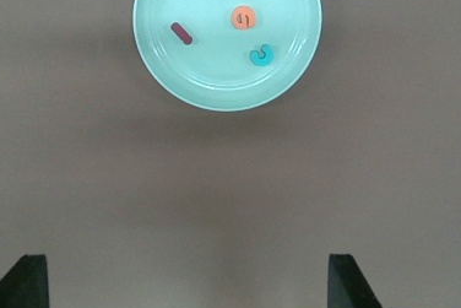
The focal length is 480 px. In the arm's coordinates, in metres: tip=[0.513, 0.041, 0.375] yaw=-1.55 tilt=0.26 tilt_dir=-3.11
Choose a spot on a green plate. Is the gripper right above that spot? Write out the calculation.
Green plate: at (228, 9)
Going straight down, the gripper lands at: (207, 25)
Error right in the picture: about 0.022 m
Error up in the picture: about 0.018 m
Picture right, in the arm's axes = (cos(yaw), sin(yaw)) = (cos(-1.55), sin(-1.55)) = (0.021, -1.000)
Picture up, in the arm's axes = (-sin(yaw), cos(yaw)) = (1.000, 0.021)
Move = error right * picture right + error up * picture up = 0.022 * (0.021, -1.000) + 0.018 * (1.000, 0.021) = (0.018, -0.022) m
Goal = tip + move = (0.513, 0.041) + (0.018, -0.022) = (0.531, 0.019) m
Length of the move = sqrt(0.018^2 + (-0.022)^2) = 0.028 m
Lined up (within 0.02 m)? 0.028 >= 0.02, so no
